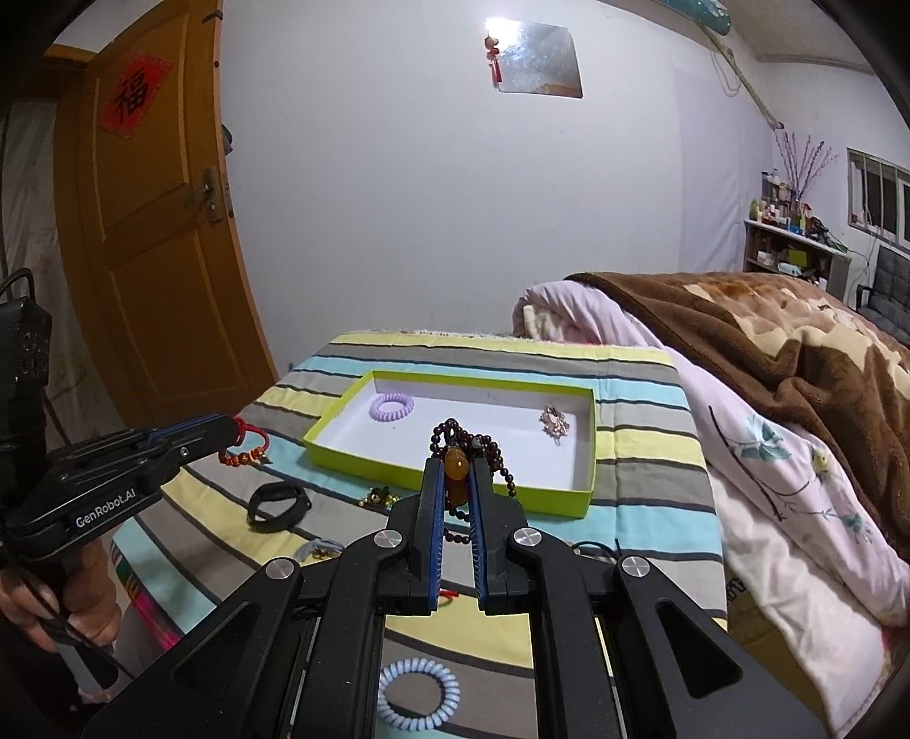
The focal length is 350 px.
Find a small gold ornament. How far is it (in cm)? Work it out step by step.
Location: (555, 422)
Edges: (541, 412), (568, 435)
Span in the image = sqrt((568 - 541)^2 + (435 - 412)^2) = 35 px
Real span ≈ 3.9 cm
Distance from the camera = focal length * real span / span in the image = 350 * 3.9 / 35 = 39.0 cm
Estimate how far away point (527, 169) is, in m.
1.232
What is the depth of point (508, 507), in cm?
9.2
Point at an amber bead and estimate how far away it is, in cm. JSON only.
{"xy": [456, 466], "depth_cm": 11.7}
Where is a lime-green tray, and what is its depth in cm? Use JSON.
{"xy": [336, 427], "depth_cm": 38.3}
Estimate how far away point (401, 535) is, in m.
0.078
